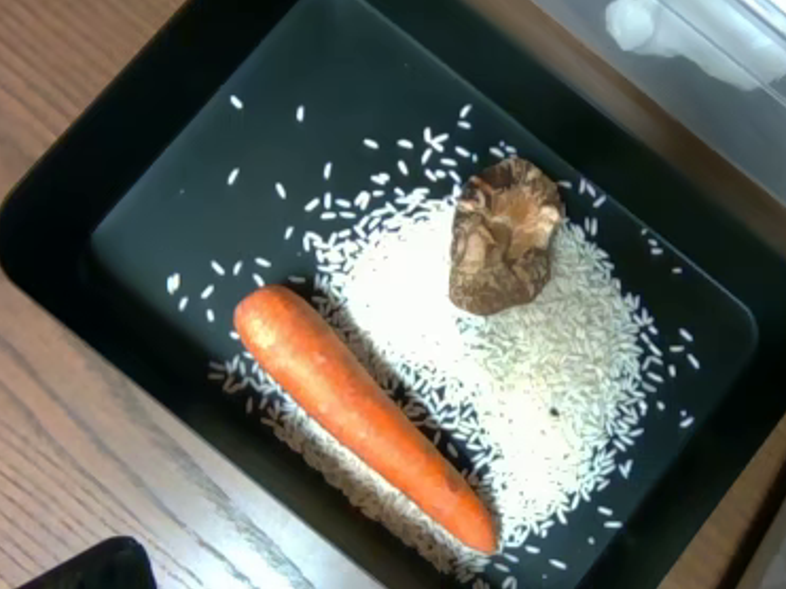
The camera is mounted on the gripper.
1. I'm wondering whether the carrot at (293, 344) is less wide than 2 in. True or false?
true
